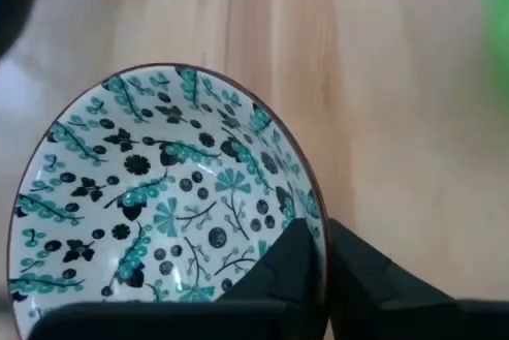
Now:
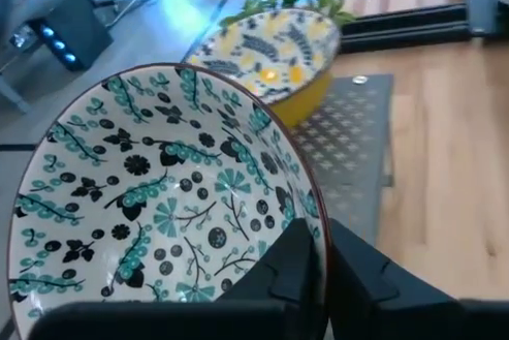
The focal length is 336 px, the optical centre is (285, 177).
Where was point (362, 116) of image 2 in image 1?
out of view
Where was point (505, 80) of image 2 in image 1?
out of view
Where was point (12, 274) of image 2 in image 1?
moved
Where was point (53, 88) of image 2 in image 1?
out of view
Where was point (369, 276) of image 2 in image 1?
on the gripper
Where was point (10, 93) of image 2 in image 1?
out of view
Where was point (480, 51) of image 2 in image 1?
out of view
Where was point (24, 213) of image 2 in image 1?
moved
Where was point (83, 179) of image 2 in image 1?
moved
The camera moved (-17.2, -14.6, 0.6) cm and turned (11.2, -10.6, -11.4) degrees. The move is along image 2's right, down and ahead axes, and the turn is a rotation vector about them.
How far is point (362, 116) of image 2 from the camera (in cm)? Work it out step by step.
Same point in image 1: out of view, so can't triangulate
Estimated depth ≈ 24.6 cm
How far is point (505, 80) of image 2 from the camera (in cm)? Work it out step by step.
Same point in image 1: out of view, so can't triangulate
Estimated depth ≈ 40.4 cm
